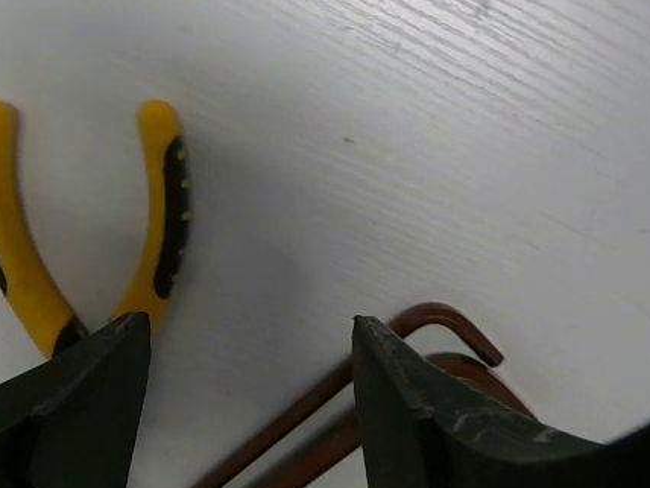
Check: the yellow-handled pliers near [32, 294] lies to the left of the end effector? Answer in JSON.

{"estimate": true}

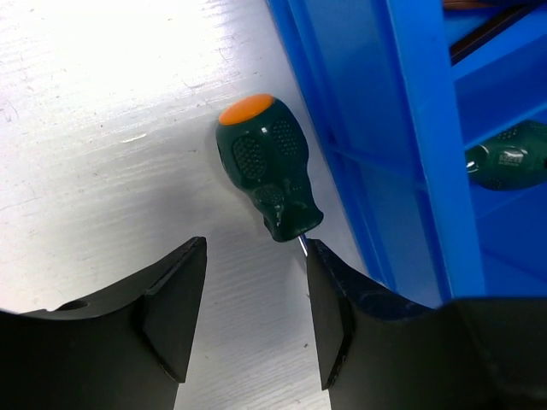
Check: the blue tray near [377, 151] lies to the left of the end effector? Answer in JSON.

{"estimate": false}

